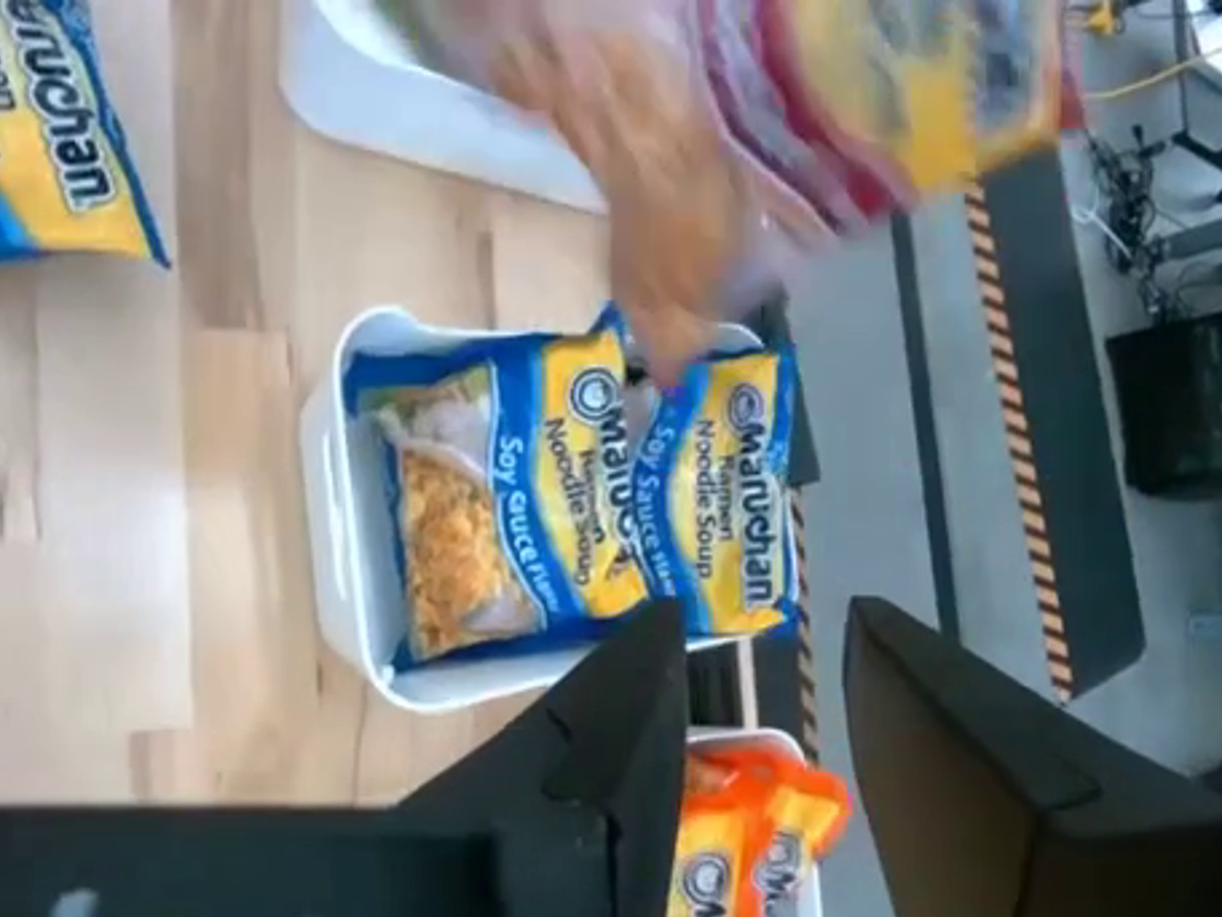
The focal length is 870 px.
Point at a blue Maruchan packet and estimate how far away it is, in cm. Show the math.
Pixel: (714, 537)
Endpoints: (713, 358), (716, 634)
Span in the image = sqrt((716 - 713)**2 + (634 - 358)**2) = 276 px
Actual span ~ 12.2 cm
Distance = focal length * actual span / span in the image = 870 * 12.2 / 276 = 38.5 cm
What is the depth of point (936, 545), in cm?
189.9
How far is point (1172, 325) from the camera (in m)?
2.330
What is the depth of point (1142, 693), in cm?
236.6
